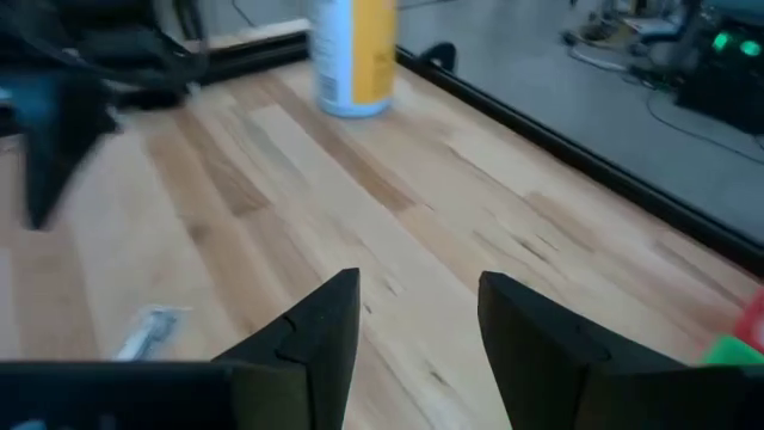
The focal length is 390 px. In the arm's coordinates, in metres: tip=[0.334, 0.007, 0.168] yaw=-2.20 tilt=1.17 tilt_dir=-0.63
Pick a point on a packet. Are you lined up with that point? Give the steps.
Packet: at (148, 333)
Going straight down, the gripper lands: below the picture
Offset right in the picture ≈ -0.186 m
Offset up in the picture ≈ 0.084 m
Picture right, in the arm's axes = (cos(yaw), sin(yaw)) = (cos(-2.20), sin(-2.20)) = (-0.589, -0.808)
Picture up, in the arm's axes = (-sin(yaw), cos(yaw)) = (0.808, -0.589)
Move = offset right * picture right + offset up * picture up = -0.186 * (-0.589, -0.808) + 0.084 * (0.808, -0.589) = (0.177, 0.101) m
Target = tip + move = (0.334, 0.007) + (0.177, 0.101) = (0.511, 0.108) m
Distance to move = sqrt(0.177^2 + 0.101^2) = 0.204 m
Lined up (within 0.02 m)? 0.204 >= 0.02, so no
